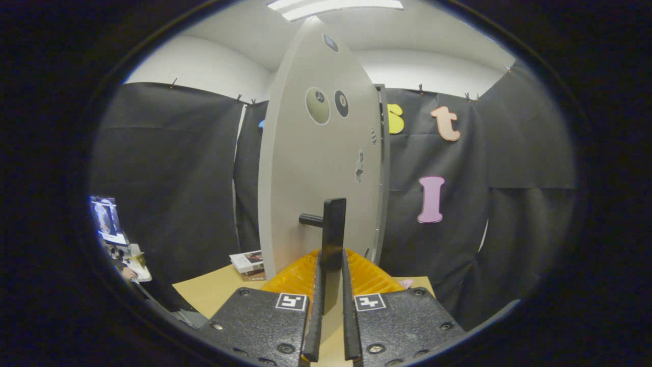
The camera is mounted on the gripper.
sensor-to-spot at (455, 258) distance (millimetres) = 836
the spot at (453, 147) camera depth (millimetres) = 873
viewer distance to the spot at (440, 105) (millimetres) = 887
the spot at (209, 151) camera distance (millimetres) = 982
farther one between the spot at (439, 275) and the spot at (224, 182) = spot at (224, 182)
